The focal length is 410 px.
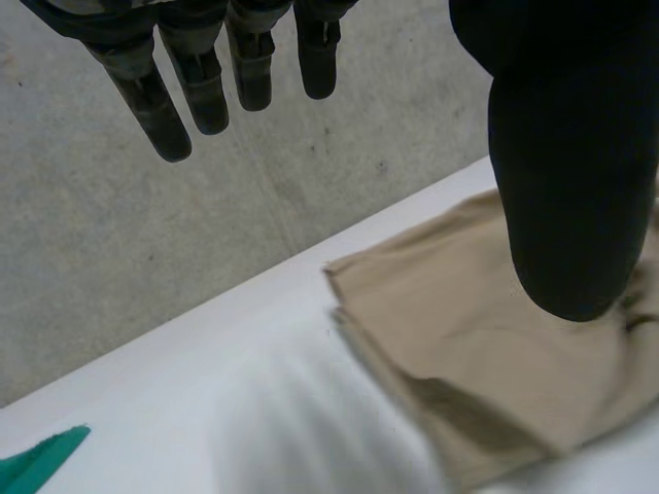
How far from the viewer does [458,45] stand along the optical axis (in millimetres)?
783

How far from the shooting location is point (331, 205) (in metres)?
0.715

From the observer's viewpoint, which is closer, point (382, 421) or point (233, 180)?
point (382, 421)

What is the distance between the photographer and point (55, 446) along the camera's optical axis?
0.344m

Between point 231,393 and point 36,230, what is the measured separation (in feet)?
1.329

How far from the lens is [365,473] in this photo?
219 millimetres

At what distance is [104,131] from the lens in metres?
0.564

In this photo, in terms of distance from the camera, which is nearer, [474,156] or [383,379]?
[383,379]

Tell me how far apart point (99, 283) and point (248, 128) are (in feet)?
1.064

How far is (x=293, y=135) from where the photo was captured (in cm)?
67.3

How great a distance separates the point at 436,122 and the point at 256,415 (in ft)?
2.162

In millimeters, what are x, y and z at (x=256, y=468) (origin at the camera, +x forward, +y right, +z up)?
(247, -45, -134)

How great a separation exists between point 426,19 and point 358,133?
0.257 m

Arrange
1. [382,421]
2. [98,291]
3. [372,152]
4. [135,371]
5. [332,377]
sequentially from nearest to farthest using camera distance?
1. [382,421]
2. [332,377]
3. [135,371]
4. [98,291]
5. [372,152]

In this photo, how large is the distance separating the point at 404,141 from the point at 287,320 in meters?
0.460

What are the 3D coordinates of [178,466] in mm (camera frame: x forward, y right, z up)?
(278, -105, -150)

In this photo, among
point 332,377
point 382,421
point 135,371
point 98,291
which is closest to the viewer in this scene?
point 382,421

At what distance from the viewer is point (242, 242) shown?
26.01 inches

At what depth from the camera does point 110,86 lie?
0.559 metres

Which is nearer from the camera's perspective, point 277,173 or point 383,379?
point 383,379

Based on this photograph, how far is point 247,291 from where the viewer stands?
23.96 inches

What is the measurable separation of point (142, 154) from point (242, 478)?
1.621 ft

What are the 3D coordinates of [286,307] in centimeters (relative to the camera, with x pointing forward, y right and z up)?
(48.2, -5.2, -6.8)
